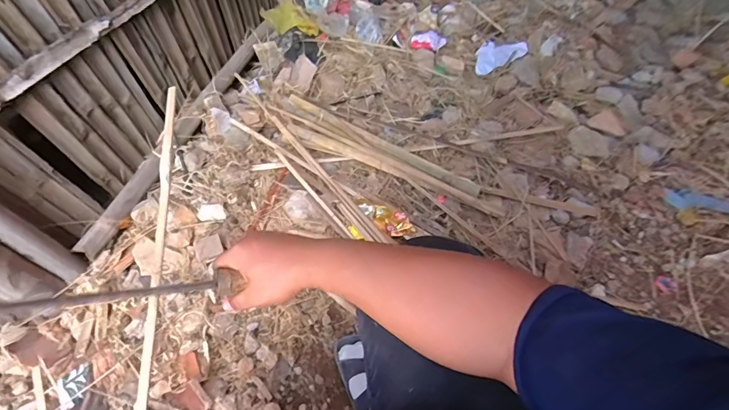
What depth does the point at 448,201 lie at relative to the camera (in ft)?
3.16

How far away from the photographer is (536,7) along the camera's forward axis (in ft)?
4.72

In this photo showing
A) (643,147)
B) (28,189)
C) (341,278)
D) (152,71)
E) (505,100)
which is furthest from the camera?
(505,100)

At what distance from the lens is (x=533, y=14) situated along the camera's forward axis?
140.5cm

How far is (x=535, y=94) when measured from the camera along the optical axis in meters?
1.16

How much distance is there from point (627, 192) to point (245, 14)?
1.15 metres

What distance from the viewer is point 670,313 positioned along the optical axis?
34.07 inches

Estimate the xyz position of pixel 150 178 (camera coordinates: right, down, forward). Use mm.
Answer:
(-489, -59, 899)

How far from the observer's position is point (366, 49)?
1205mm

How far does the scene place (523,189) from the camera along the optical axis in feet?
3.19

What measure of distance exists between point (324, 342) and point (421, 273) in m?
0.51

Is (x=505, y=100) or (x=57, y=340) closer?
(x=57, y=340)

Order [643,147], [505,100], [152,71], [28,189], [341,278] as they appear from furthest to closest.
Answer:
[505,100] > [643,147] > [152,71] > [28,189] > [341,278]

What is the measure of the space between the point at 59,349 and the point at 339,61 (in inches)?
38.60

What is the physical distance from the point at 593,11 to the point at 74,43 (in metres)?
1.50

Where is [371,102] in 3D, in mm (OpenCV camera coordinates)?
(17, -290, 1133)

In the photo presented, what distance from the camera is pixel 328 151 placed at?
3.324 feet

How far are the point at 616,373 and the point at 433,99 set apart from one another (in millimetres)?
976

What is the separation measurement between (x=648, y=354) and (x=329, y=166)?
0.81 metres

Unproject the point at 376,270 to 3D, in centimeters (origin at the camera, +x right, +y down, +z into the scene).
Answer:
(1.1, 6.4, 39.1)

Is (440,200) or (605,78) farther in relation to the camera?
(605,78)

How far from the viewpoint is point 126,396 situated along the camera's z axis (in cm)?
71.7

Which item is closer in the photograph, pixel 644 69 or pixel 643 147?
pixel 643 147
